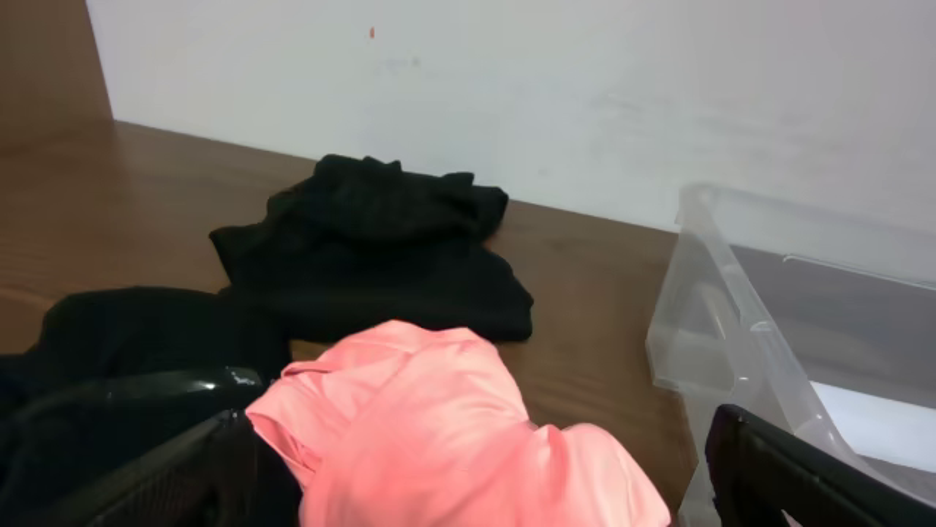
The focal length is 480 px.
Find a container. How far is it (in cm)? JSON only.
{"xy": [805, 308], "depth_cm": 39.3}
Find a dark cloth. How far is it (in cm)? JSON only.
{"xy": [361, 255], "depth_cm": 36.6}
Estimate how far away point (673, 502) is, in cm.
27.9
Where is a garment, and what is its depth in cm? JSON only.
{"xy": [391, 419], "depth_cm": 24.1}
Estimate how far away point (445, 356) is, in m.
0.29
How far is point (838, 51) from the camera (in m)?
0.49
